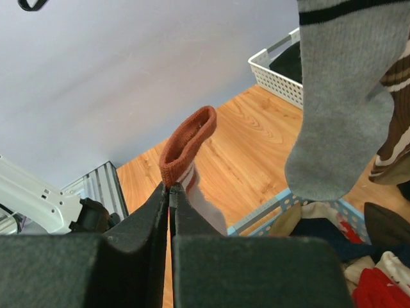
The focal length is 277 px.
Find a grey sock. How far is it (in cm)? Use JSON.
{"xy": [336, 122], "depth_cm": 26.7}
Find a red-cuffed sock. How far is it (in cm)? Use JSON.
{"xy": [190, 138], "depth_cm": 15.4}
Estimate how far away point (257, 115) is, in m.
0.695
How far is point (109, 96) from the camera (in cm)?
71.1
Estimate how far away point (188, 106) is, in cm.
80.3
